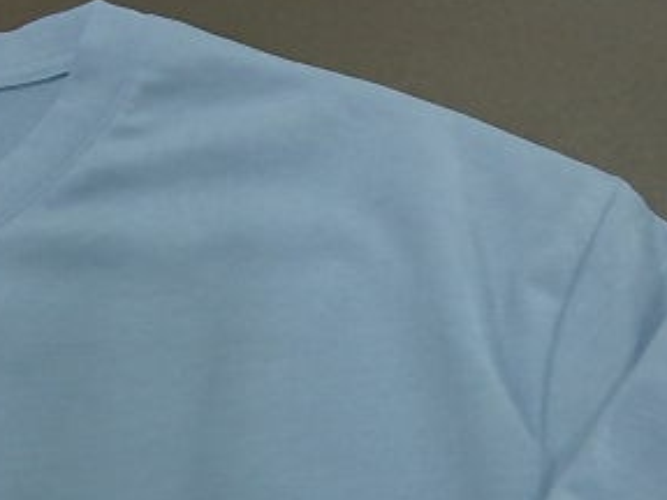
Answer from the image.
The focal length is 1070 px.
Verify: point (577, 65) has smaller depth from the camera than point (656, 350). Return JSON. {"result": false}
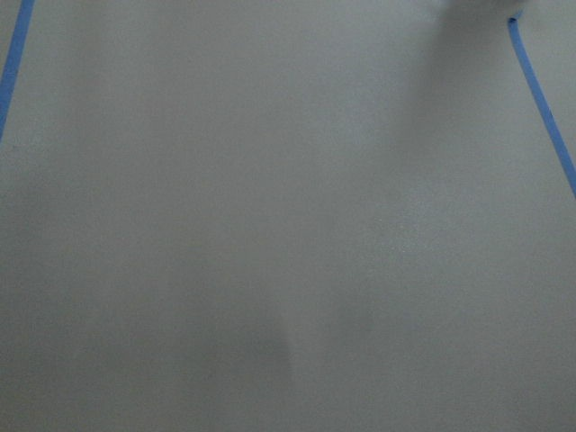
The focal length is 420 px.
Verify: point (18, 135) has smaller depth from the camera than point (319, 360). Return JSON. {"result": false}
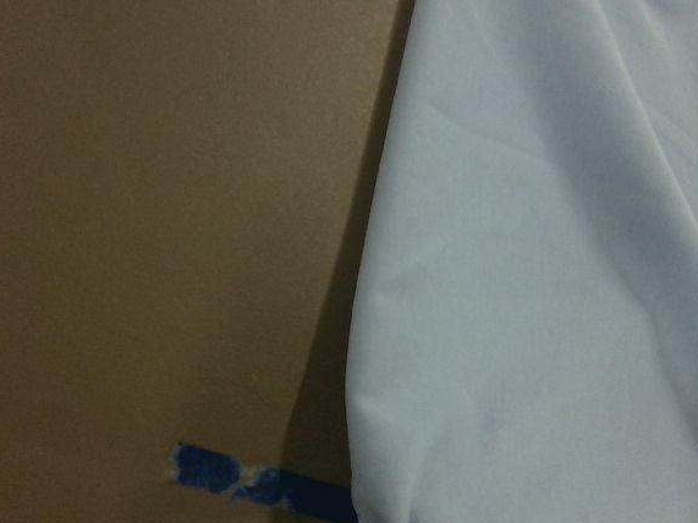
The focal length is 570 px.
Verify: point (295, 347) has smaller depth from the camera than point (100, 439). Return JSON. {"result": false}
